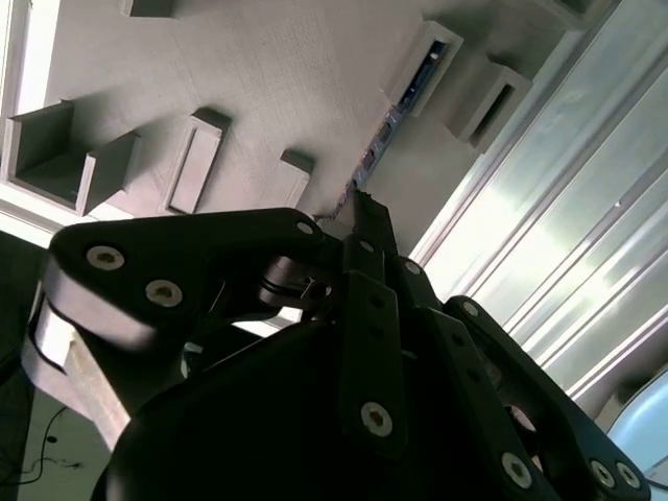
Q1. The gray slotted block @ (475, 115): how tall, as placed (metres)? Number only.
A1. 0.027

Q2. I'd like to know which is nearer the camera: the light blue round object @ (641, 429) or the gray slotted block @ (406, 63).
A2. gray slotted block

